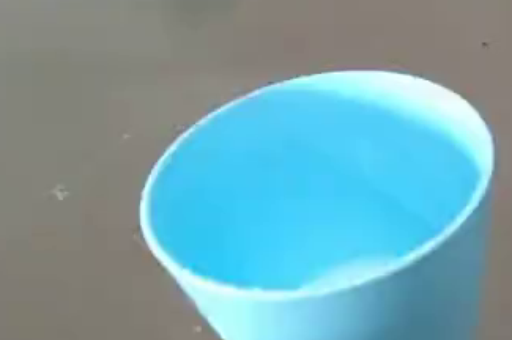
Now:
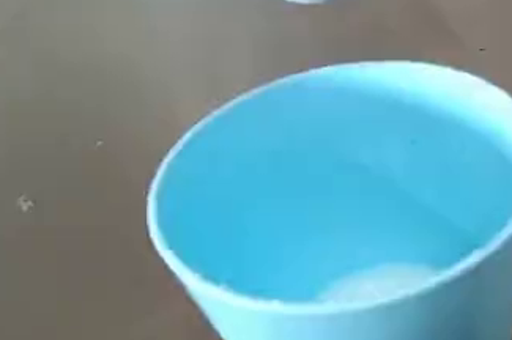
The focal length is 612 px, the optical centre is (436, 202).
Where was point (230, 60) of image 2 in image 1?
[242, 57]
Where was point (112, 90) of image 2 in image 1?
[130, 87]
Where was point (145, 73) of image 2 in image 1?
[161, 70]
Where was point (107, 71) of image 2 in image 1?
[125, 69]
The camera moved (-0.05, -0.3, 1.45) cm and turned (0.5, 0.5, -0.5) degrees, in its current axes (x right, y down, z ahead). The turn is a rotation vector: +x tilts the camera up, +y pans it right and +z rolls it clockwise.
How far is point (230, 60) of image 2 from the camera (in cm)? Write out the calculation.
Same point in image 1: (242, 57)
Lens distortion: small
With the camera's turn undone = (242, 57) rotated by (-0.5, -0.5, 0.5) degrees = (238, 61)
Parallax in x = 238 - 230 = 8 px, too small to triangulate
Depth: about 33.6 cm
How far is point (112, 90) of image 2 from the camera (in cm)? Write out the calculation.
Same point in image 1: (130, 87)
Lens distortion: small
With the camera's turn undone = (130, 87) rotated by (-0.5, -0.5, 0.5) degrees = (125, 89)
Parallax in x = 125 - 112 = 13 px
Pixels from centre = 125 - 436 = -311 px
Depth = (focal length * move right - pixels from centre * move ahead) / parallax = (612 * (-0.05) - (-311) * 1.45) / 13 = (-30.6 - (-450.95)) / 13 = 420.35 / 13 = 32.3 cm
